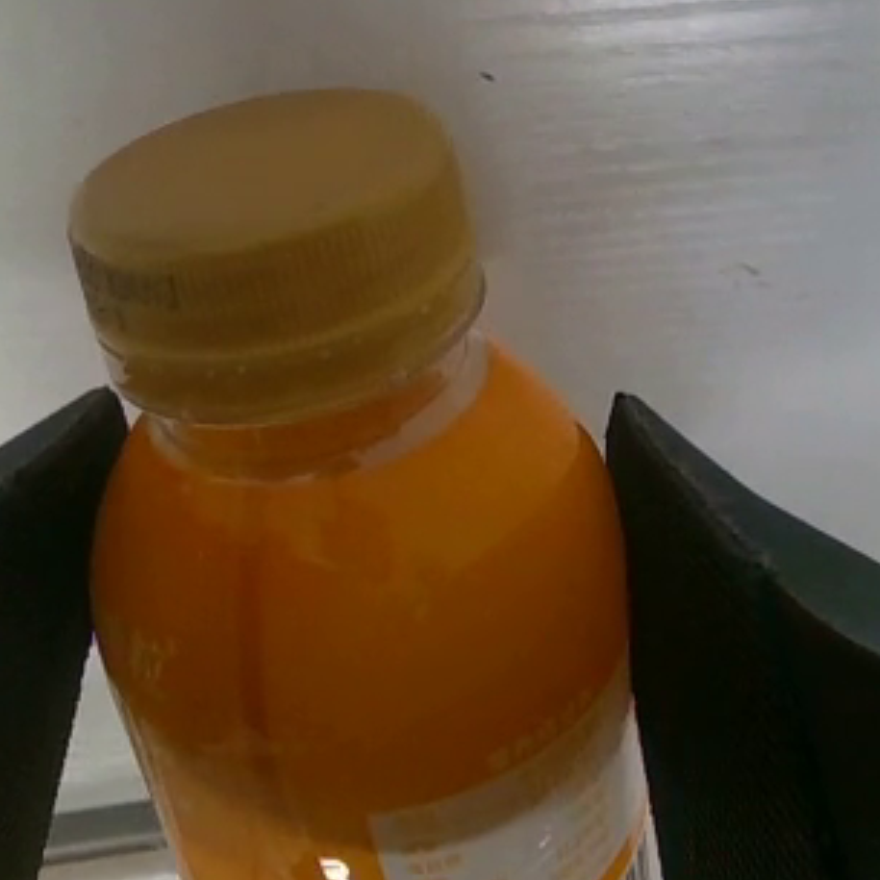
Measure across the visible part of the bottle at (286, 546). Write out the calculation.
Physical span ≈ 5.7 cm
Edge pixels: (95, 565), (614, 514)
Span in pixels = √((614 - 95)² + (565 - 514)²) = 521 px
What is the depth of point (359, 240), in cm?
10.6
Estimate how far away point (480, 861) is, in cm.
11.8
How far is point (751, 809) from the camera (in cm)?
8.5
